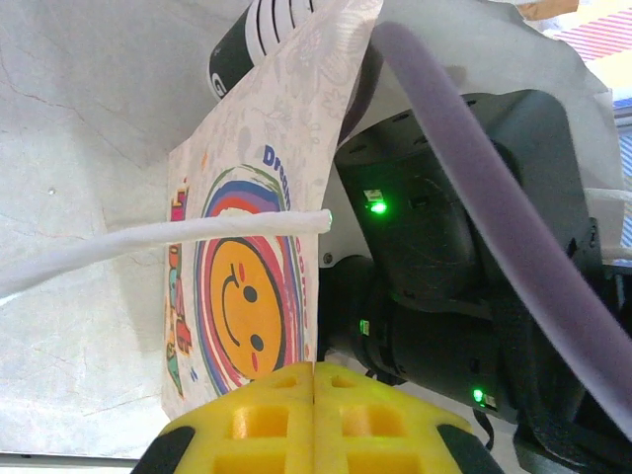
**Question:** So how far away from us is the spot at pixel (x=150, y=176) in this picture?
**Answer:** It's 12.2 inches away.

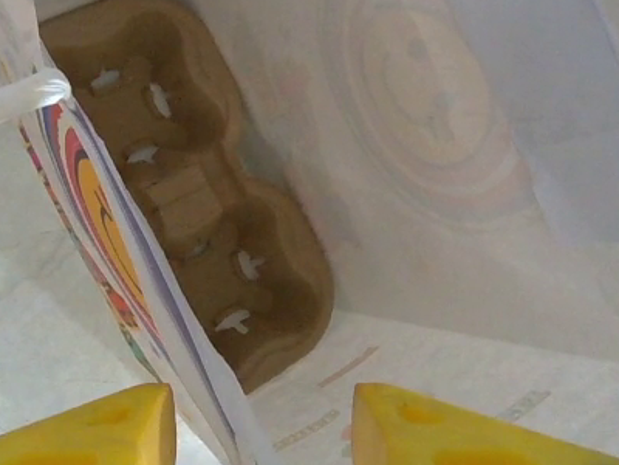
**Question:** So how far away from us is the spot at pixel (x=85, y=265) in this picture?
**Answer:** It's 13.1 inches away.

